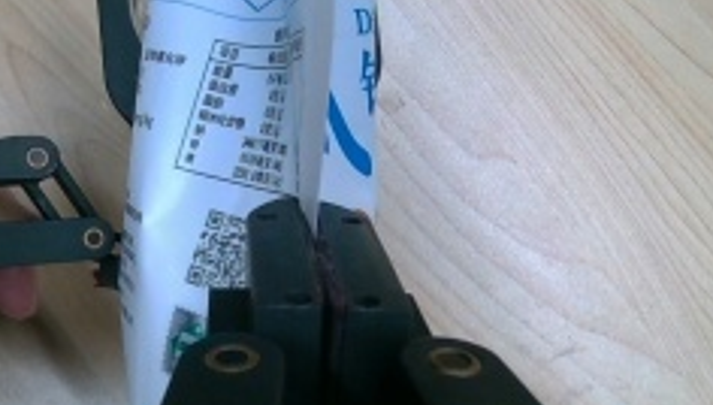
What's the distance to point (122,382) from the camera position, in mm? ~235 mm
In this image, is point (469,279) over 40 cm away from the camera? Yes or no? no
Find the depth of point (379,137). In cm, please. ~26.3 cm
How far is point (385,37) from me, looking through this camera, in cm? ~26.6 cm
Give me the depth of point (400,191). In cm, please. ~26.3 cm
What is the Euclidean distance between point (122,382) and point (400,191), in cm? ~12.9 cm
